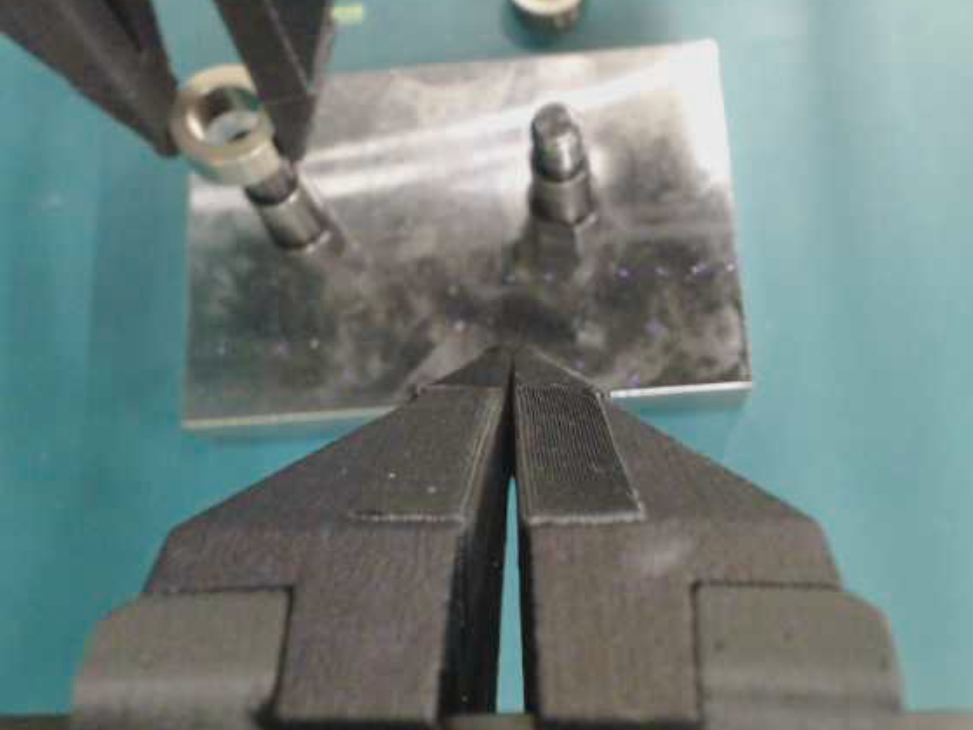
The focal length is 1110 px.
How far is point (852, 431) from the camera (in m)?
0.298
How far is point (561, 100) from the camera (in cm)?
30.7
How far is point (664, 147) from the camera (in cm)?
30.1
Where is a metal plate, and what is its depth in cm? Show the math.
Location: (662, 237)
Opposite edges: (187, 254), (732, 216)
Size in pixels = √((732 − 187)² + (254 − 216)²) = 546 px
Actual size ≈ 14.8 cm
Depth = focal length × actual size ÷ size in pixels = 1110 × 14.8 ÷ 546 = 30.1 cm
